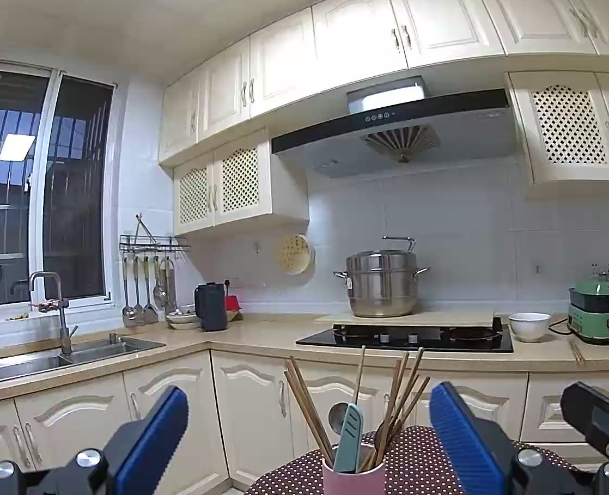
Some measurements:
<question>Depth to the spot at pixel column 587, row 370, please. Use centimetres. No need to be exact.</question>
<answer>Somewhere near 60 cm.</answer>
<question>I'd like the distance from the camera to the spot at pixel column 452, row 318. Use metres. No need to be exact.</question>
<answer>I'd estimate 1.04 m.</answer>
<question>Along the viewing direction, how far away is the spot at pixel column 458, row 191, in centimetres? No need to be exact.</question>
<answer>The depth is 136 cm.</answer>
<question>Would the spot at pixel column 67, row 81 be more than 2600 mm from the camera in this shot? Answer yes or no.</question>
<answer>no</answer>
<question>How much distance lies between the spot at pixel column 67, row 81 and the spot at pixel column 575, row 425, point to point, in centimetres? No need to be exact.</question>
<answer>I'd say 221 cm.</answer>
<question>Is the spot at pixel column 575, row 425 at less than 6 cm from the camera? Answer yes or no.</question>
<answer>no</answer>
